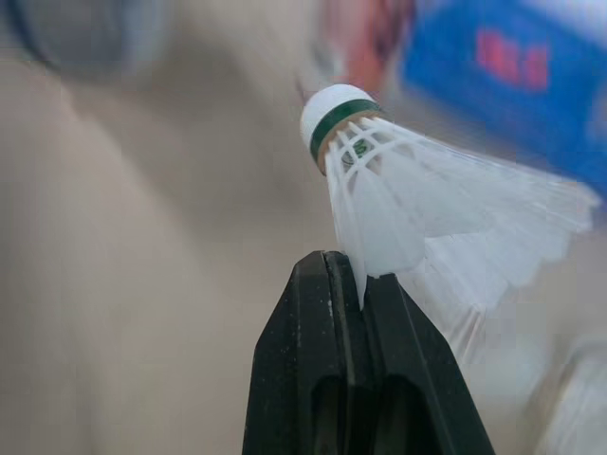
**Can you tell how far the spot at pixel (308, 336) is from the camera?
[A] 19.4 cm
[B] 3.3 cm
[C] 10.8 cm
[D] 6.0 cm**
[D] 6.0 cm

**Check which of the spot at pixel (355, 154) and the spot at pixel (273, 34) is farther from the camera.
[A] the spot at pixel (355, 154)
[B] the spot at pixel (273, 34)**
[B] the spot at pixel (273, 34)

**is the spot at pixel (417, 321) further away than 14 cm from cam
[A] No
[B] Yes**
[A] No

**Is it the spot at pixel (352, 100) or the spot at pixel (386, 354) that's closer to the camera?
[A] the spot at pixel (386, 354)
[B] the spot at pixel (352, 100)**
[A] the spot at pixel (386, 354)

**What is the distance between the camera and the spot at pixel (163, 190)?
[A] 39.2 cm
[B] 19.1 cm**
[B] 19.1 cm

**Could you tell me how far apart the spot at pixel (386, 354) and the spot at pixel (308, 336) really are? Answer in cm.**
1.3 cm

